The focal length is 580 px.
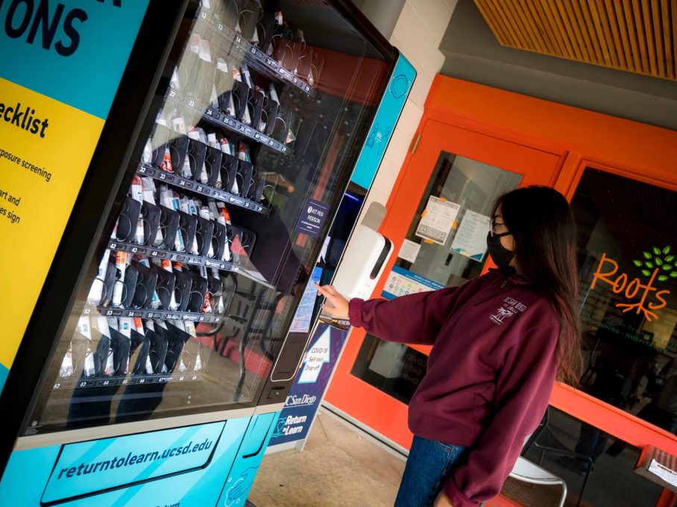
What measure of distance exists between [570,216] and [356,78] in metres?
1.02

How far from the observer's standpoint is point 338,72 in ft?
7.69

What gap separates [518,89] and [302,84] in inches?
102

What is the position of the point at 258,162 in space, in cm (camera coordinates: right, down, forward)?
(-33, -37, 236)

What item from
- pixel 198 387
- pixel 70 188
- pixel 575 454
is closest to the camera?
pixel 70 188

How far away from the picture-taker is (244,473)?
2.53 metres

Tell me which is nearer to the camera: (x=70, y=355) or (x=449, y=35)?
(x=70, y=355)

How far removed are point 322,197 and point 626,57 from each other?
2398 millimetres

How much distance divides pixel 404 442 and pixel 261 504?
5.58 feet

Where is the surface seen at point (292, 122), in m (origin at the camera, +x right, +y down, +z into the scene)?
(-0.19, -0.53, 2.33)

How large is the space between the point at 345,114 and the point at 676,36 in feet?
6.71

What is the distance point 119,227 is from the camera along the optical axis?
5.64 feet

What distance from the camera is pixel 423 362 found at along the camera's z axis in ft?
14.8

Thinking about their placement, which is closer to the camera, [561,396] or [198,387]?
[198,387]

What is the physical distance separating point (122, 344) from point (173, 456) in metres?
0.44

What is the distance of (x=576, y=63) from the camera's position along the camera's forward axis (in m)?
4.02

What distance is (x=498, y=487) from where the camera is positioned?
1.82m

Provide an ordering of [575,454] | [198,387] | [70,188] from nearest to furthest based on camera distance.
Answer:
[70,188] → [198,387] → [575,454]

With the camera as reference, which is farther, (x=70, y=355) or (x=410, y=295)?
(x=410, y=295)

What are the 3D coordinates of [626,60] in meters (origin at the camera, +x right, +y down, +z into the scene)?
(1.81, -1.22, 3.67)

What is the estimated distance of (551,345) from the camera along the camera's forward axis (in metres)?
1.79

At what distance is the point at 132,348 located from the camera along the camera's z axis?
6.75 ft

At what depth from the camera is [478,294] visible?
2.01 meters
